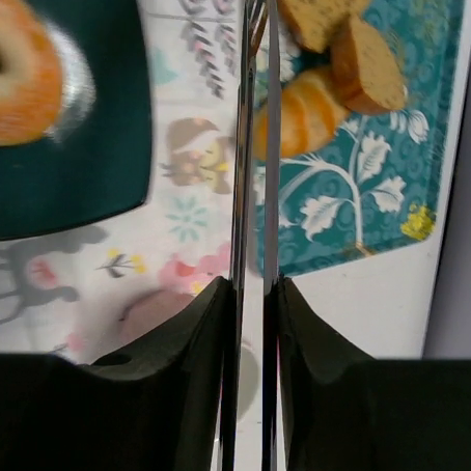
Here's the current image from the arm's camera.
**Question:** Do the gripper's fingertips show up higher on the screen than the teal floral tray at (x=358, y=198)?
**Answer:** no

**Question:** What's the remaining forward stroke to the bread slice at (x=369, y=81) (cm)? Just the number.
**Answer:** 22.6

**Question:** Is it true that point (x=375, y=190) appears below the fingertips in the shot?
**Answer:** no

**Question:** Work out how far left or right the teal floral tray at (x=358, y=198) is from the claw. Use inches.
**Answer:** right by 4.0

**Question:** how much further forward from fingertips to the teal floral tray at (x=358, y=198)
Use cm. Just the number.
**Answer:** 23.4

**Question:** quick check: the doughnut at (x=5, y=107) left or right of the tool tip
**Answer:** left

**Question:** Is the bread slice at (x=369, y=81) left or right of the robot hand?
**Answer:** right

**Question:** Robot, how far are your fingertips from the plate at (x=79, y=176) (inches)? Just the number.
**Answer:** 7.2

